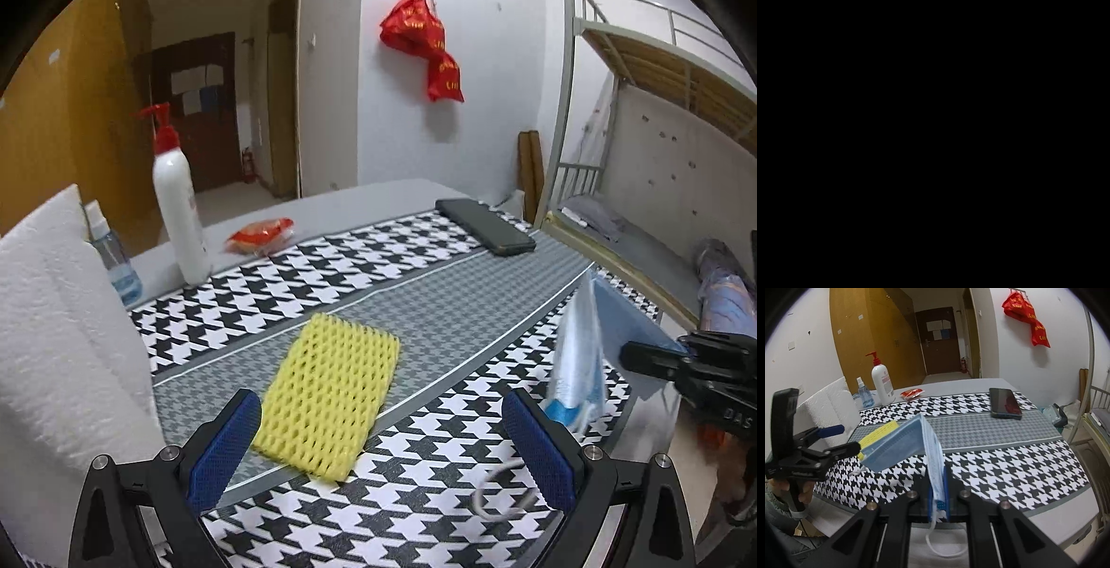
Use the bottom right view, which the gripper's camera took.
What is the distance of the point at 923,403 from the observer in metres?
0.389

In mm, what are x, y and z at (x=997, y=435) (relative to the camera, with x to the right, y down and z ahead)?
(115, 2, 235)

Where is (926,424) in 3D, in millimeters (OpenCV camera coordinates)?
(-11, -10, 130)

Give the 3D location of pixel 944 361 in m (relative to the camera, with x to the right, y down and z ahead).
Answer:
(0.180, -2.110, 3.416)

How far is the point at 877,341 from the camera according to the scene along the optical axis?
3.766ft

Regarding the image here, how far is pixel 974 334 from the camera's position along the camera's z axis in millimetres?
2003

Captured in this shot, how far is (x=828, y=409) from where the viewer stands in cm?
23.5

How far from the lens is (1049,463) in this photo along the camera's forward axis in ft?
0.526

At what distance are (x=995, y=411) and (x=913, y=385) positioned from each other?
245.2cm

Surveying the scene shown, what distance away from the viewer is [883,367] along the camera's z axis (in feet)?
1.233

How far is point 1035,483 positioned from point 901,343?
8.119ft

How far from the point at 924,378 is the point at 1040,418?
3.582 metres

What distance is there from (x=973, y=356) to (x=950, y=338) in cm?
129.0

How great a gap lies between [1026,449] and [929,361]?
3921mm

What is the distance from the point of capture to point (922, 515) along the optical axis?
65 millimetres

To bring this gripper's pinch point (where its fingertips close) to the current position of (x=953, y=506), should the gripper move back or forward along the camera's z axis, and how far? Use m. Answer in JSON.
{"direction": "back", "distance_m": 0.058}

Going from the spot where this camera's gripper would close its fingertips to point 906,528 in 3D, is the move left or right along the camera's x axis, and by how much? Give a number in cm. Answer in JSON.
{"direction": "left", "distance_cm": 1.7}

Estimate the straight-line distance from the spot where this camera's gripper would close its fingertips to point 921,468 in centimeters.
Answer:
8.4

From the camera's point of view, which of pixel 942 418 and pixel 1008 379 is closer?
pixel 942 418

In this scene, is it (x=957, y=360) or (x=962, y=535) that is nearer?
(x=962, y=535)

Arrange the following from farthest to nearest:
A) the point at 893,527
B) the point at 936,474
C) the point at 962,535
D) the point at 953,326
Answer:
the point at 953,326 → the point at 962,535 → the point at 936,474 → the point at 893,527

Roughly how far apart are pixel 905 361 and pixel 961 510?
248.8cm

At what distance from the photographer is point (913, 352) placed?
2488mm

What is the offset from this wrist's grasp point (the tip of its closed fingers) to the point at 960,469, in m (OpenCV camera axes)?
(0.033, 0.017, 0.064)

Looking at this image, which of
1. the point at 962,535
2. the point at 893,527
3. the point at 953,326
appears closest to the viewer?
the point at 893,527

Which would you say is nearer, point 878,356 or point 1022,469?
point 1022,469

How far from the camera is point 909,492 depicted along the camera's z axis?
0.260ft
